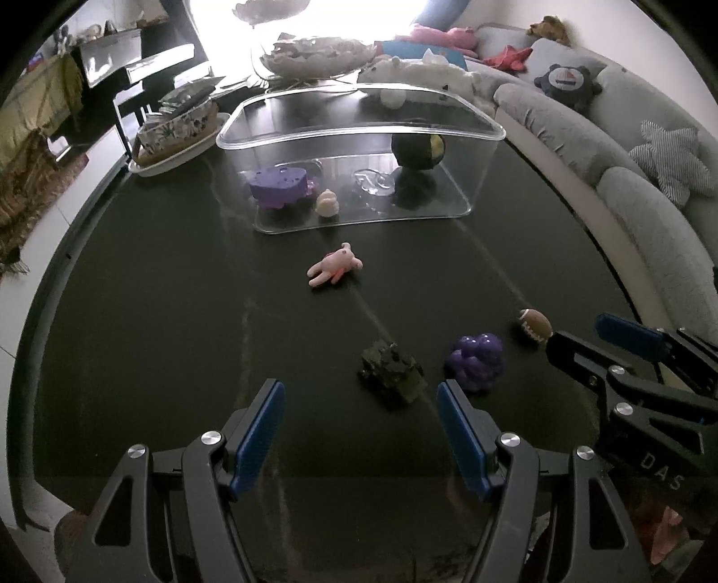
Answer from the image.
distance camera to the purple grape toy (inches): 5.9
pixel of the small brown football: <535, 324>
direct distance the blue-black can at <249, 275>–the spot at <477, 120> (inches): no blue-black can visible
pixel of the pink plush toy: <335, 269>
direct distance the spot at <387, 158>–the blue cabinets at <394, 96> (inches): blue cabinets not visible
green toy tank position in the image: <391, 373>
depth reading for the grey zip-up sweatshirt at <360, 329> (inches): not in this picture
